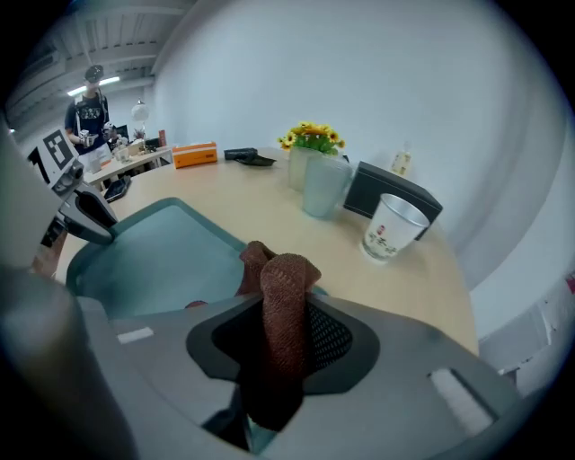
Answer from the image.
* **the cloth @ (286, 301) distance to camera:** 84 millimetres
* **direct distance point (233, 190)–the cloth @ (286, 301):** 279 millimetres
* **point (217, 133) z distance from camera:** 1051 millimetres
